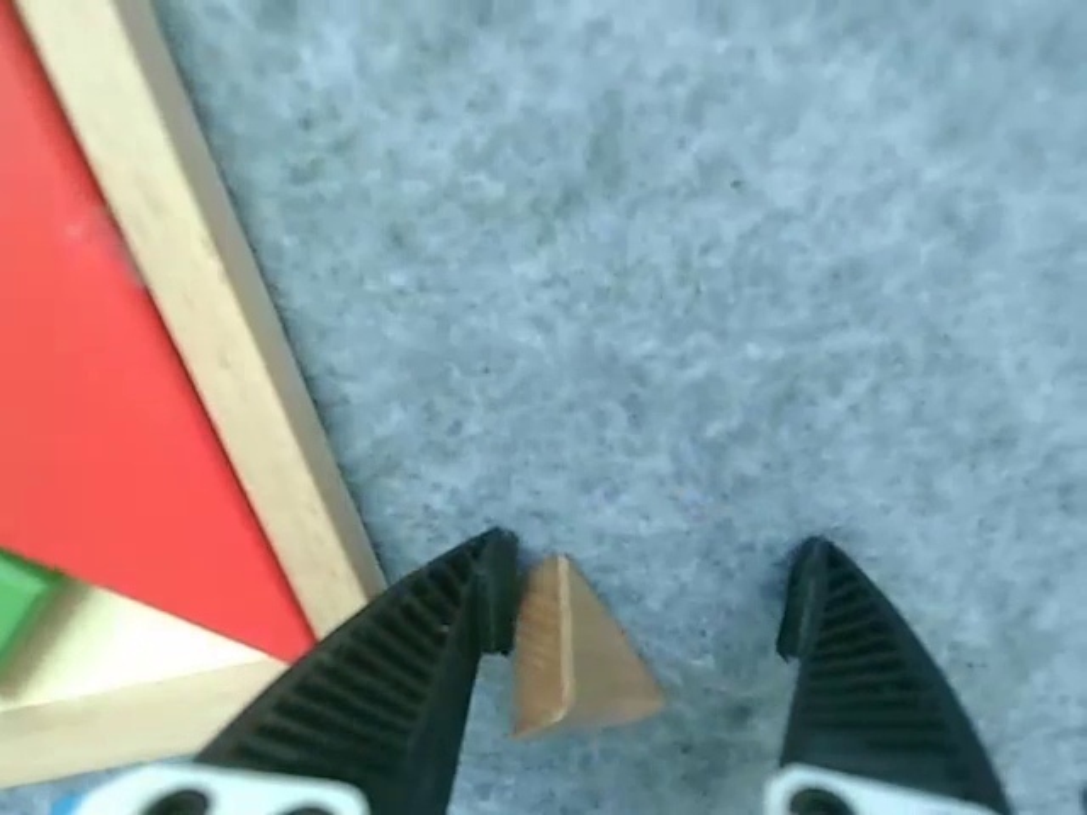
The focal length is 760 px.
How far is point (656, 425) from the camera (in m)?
0.11
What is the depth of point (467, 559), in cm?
10.6
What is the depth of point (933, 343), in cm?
10.1
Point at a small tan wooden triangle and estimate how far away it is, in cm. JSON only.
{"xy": [569, 652], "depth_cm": 10.4}
